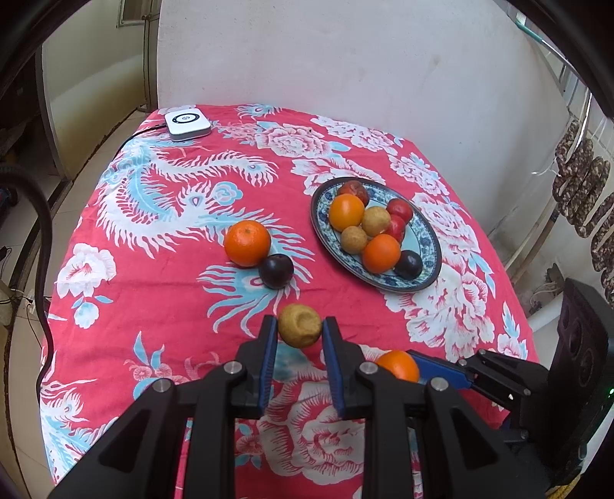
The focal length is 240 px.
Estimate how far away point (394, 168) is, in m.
0.341
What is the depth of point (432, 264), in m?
0.213
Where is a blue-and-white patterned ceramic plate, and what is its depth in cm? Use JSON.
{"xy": [421, 240], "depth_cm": 23.8}
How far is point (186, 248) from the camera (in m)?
0.175
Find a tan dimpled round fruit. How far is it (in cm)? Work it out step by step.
Location: (355, 240)
Opposite edges: (343, 230), (363, 249)
Apparent size = sqrt((363 - 343)^2 + (249 - 230)^2) = 28 px
True size: about 2.2 cm
Depth = focal length * true size / apparent size = 240 * 2.2 / 28 = 18.9 cm
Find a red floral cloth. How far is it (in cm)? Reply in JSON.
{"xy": [150, 298], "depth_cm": 14.5}
